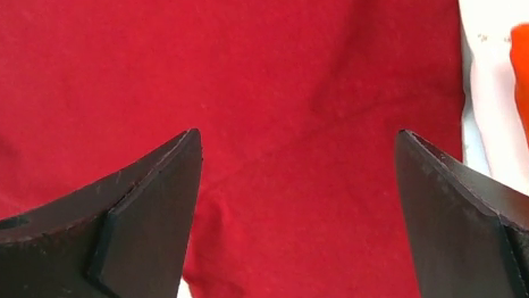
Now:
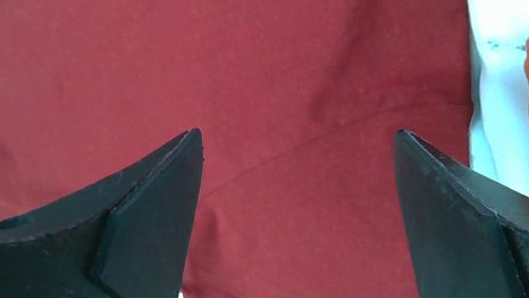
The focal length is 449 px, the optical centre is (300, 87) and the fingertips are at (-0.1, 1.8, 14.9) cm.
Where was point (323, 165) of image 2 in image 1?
[324, 157]
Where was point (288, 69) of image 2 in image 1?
[289, 65]
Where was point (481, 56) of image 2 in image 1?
[472, 48]
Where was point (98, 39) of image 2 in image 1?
[104, 39]
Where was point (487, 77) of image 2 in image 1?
[477, 69]
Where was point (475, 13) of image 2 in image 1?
[465, 8]
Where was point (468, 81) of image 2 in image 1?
[459, 73]
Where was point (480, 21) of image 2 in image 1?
[469, 15]
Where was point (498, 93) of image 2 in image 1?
[487, 83]
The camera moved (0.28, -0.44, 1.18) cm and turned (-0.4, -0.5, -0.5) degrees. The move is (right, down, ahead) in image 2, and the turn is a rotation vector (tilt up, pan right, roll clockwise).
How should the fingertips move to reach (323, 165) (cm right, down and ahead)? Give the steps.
In image 1: (324, 157)
Lens distortion: small
With the camera's turn undone = (324, 157) rotated by (0.4, 0.5, 0.5) degrees = (327, 154)
Disparity in y = 154 - 165 = -11 px
Pixels from centre = 154 - 87 = 67 px
Depth = (focal length * move down - pixels from centre * move ahead) / disparity = (449 * (-0.44) - 67 * 1.18) / (-11) = (-197.56 - 79.06) / (-11) = -276.62 / (-11) = 25.1 cm
Right of the camera = (x - centre x) * depth / focal length = (323 - 300) * 25.1 / 449 = 1.3 cm
Down from the camera = (y - centre y) * depth / focal length = (165 - 87) * 25.1 / 449 = 4.4 cm
From the fingertips = (right, down, depth) - fingertips = (1.3, 4.4, 25.1) - (-0.1, 1.8, 14.9) = (1.4, 2.6, 10.2) cm
If I closed now, would that point be between the fingertips? no
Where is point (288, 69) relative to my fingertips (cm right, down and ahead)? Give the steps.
In image 1: (289, 65)
Lens distortion: small
With the camera's turn undone = (289, 65) rotated by (0.4, 0.5, 0.5) degrees = (293, 62)
Disparity in y = 62 - 69 = -7 px, too small to triangulate
Depth: about 24.4 cm
Right of the camera = (x - centre x) * depth / focal length = (288 - 300) * 24.4 / 449 = -0.7 cm
Down from the camera = (y - centre y) * depth / focal length = (69 - 87) * 24.4 / 449 = -1.0 cm
From the fingertips = (right, down, depth) - fingertips = (-0.7, -1.0, 24.4) - (-0.1, 1.8, 14.9) = (-0.6, -2.8, 9.5) cm
If I closed now, would that point be between the fingertips? no
